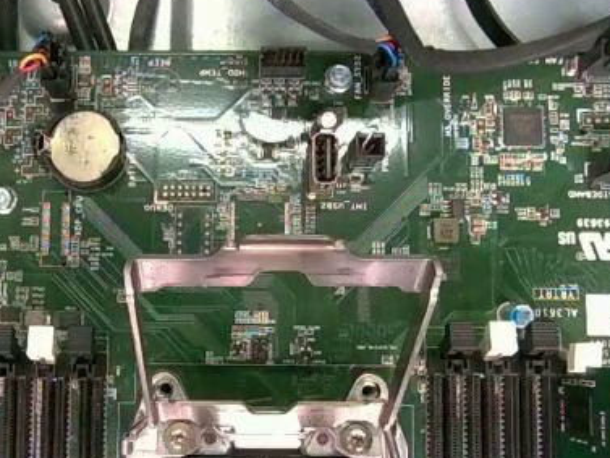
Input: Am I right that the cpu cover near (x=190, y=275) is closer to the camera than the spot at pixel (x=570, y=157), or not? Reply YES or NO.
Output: YES.
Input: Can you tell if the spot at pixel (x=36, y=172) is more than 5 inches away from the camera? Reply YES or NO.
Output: YES.
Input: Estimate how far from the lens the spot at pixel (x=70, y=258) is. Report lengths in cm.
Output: 17 centimeters.
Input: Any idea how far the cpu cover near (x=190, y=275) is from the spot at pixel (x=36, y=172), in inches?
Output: 3 inches.
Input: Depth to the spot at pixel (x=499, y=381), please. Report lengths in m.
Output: 0.17 meters.
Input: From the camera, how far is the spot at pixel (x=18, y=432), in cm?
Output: 16 centimeters.
